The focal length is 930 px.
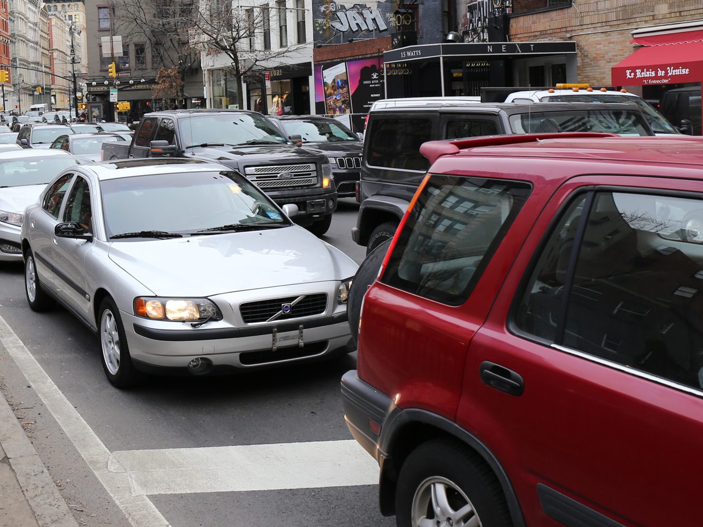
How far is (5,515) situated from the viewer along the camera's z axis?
439cm

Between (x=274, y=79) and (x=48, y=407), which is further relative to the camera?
(x=274, y=79)

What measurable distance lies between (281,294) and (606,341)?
12.5 ft

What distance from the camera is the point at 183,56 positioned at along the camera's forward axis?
62.6m

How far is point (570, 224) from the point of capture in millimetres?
3053

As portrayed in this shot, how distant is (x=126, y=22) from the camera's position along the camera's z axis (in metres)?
75.5

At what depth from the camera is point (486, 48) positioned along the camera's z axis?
25131 mm

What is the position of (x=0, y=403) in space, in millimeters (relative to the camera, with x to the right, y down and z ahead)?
(-2306, 919, 6117)

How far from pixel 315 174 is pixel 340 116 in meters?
17.1

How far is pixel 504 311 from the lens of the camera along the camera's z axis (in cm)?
319

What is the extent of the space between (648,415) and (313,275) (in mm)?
4315

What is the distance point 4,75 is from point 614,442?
81868mm

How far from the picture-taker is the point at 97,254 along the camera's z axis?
721 centimetres

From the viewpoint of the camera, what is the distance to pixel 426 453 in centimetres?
348

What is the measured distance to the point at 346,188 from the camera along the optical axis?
17731mm

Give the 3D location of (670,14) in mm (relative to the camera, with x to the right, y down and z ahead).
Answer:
(7200, -5617, 20802)

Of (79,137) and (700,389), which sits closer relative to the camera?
(700,389)

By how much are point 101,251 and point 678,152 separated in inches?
204

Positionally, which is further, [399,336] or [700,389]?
[399,336]

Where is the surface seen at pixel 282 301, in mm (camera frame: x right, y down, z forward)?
(-481, 266, 6488)

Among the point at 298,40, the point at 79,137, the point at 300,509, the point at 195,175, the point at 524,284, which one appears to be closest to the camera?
the point at 524,284

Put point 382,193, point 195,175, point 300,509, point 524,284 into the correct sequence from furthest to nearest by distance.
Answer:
point 382,193 → point 195,175 → point 300,509 → point 524,284

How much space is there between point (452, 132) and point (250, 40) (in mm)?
37884
